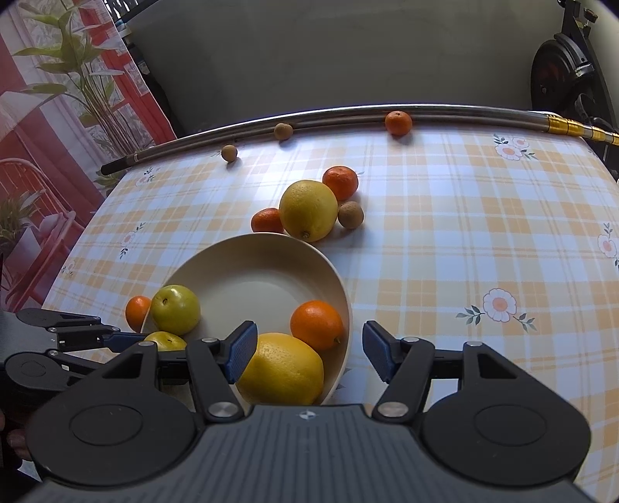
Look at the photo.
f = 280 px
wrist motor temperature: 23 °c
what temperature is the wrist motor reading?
the wrist motor is reading 23 °c.
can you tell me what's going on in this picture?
a dark two-fingered gripper with blue tips is held over a table where various round fruits sit on and around a pale plate.
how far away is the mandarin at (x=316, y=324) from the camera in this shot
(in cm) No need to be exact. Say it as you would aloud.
nineteen centimetres
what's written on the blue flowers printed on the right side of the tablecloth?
nothing, and those flowers are pinkish white, not blue
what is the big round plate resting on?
the checked tablecloth
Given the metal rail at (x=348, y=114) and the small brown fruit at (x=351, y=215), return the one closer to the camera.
the small brown fruit
